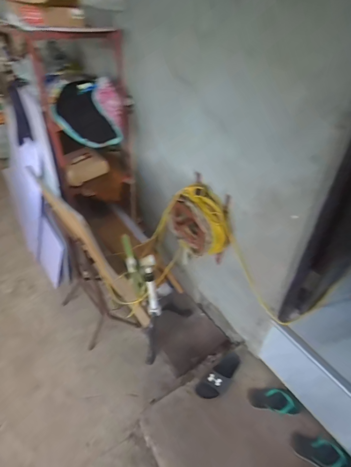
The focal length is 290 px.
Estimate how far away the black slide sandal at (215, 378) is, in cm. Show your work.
Endpoints: (239, 356), (199, 397)
True size ≈ 27.1 cm
Apparent size = √((239 - 199)² + (397 - 356)²) = 57 px
Distance = focal length × true size / apparent size = 290 × 27.1 / 57 = 137.9 cm
